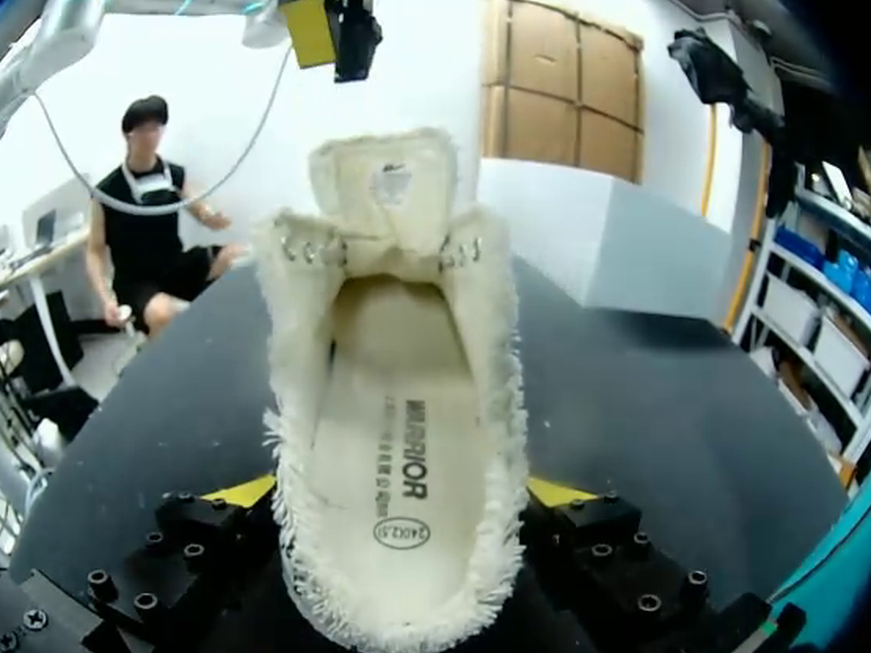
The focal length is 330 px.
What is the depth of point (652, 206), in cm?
24.5
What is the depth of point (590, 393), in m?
0.19
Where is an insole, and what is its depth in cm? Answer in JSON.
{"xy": [396, 463], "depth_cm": 11.6}
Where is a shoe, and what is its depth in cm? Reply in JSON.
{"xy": [402, 305], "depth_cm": 17.8}
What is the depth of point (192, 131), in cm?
108.9
